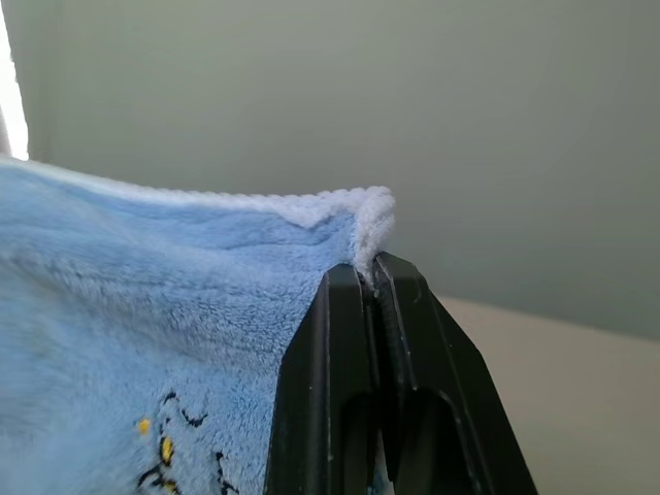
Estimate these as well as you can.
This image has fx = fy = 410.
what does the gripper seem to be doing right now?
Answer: it's pinching the corner of a cloth and seems to be holding it up.
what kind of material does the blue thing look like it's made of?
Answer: it looks like a soft, fluffy fabric.
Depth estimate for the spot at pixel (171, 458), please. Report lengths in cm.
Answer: 9.9 cm
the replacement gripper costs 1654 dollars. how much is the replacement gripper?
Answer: 1654 dollars
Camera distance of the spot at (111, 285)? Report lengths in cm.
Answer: 11.2 cm
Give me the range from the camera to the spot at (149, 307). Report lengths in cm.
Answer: 10.9 cm
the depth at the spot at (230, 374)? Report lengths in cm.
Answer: 10.4 cm
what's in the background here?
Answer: a plain grey-green wall
